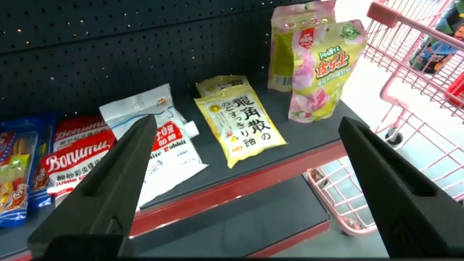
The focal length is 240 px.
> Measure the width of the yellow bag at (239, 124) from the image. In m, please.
~0.130 m
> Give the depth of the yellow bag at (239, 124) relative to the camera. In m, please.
~0.493 m
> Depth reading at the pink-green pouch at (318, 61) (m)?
~0.451 m
